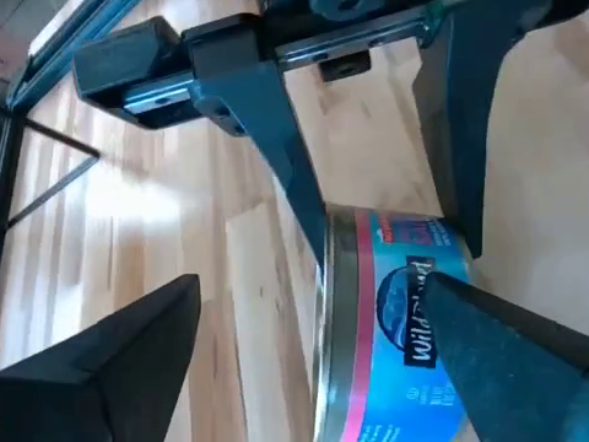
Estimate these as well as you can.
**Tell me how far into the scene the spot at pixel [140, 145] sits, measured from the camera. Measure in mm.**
Around 367 millimetres.

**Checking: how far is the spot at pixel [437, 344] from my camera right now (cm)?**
Somewhere near 10.1 centimetres.

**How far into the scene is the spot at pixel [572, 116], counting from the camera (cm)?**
About 17.1 centimetres from the camera.

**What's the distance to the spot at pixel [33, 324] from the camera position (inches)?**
15.2 inches or so.

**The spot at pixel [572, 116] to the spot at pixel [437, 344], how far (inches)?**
Close to 5.2 inches.

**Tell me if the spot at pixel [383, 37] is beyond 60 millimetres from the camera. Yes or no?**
Yes.

